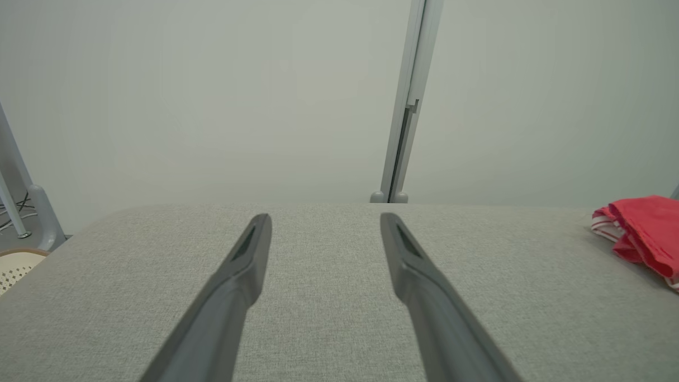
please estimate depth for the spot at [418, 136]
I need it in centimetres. In this image, the depth of the spot at [418, 136] is roughly 75.5 cm.
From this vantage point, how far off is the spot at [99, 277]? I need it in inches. The range from the camera to the spot at [99, 277] is 10.8 in.
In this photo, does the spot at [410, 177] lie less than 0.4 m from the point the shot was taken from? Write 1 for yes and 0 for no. 0
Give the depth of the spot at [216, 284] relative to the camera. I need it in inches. Measured from the camera, the spot at [216, 284] is 2.8 in away.
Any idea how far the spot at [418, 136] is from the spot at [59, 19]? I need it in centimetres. Straight-line distance, the spot at [418, 136] to the spot at [59, 19]: 87.1 cm.
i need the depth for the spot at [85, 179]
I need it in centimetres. In this image, the depth of the spot at [85, 179] is roughly 70.5 cm.
